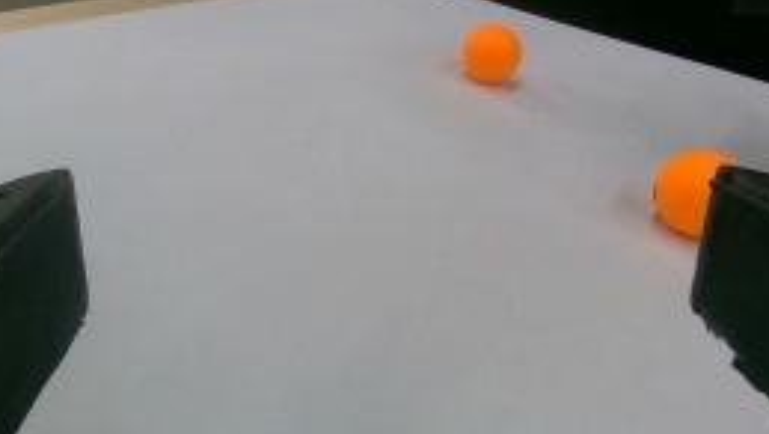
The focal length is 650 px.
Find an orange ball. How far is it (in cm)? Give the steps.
Pixel: (491, 46)
Endpoints: (469, 75), (511, 33)
Size in the image = sqrt((511 - 469)^2 + (75 - 33)^2) = 59 px
True size: about 3.9 cm
Depth = focal length * true size / size in the image = 650 * 3.9 / 59 = 43.0 cm
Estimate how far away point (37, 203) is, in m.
0.08
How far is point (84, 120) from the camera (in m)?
0.34
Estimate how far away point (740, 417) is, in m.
0.21
